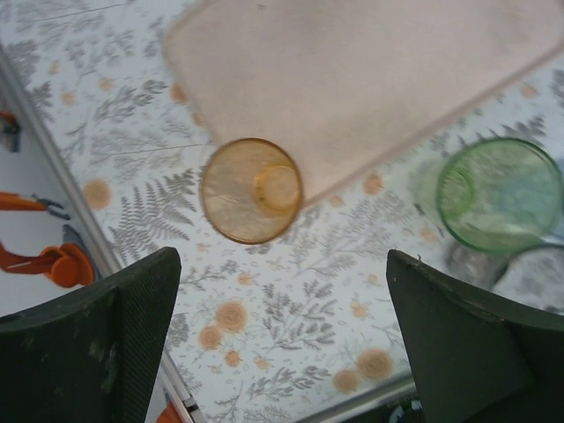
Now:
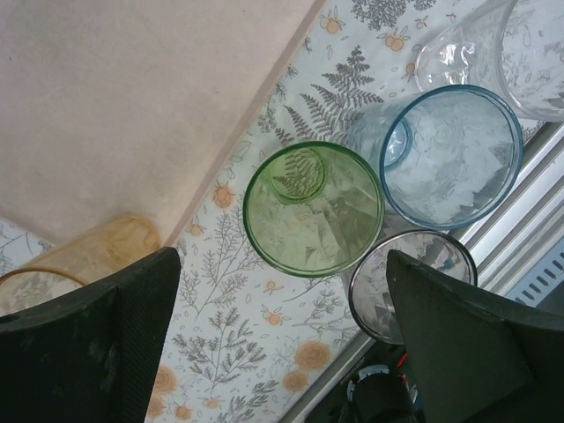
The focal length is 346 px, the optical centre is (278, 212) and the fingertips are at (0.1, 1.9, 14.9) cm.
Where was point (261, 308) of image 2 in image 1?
[352, 296]
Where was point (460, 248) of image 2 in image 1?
out of view
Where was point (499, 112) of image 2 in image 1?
out of view
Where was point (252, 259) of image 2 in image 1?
[368, 248]
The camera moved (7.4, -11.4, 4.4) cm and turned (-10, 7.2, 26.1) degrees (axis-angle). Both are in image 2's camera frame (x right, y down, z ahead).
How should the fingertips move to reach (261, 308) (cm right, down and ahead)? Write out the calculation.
Same point in image 1: (352, 296)
Lens distortion: small
Corrected for the turn = (352, 296) rotated by (10, -7.2, -26.1) degrees = (323, 205)
Shift in y = 205 - 308 = -103 px
Pixels from centre = 205 - 212 = -7 px
Depth = (focal length × move down - pixels from centre × move ahead) / shift = (346 × (-11.4) - (-7) × 4.4) / (-103) = (-3944.4 - (-30.8)) / (-103) = -3913.6 / (-103) = 38.0 cm
Right of the camera = (x - centre x) × depth / focal length = (261 - 278) × 38.0 / 346 = -1.9 cm
Down from the camera = (y - centre y) × depth / focal length = (308 - 212) × 38.0 / 346 = 10.5 cm
Offset = (right, down, depth) - fingertips = (-1.9, 10.5, 38.0) - (0.1, 1.9, 14.9) = (-2.0, 8.6, 23.1) cm
Would closing now pinch that exact spot? no
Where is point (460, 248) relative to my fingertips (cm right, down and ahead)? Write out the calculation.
Same point in image 1: out of view, so can't triangulate
Estimated depth ≈ 21.1 cm
Right of the camera = (x - centre x) × depth / focal length = (460 - 278) × 21.1 / 346 = 11.1 cm
Down from the camera = (y - centre y) × depth / focal length = (248 - 212) × 21.1 / 346 = 2.2 cm
Offset = (right, down, depth) - fingertips = (11.1, 2.2, 21.1) - (0.1, 1.9, 14.9) = (11.0, 0.3, 6.2) cm
Would closing now pinch that exact spot? no
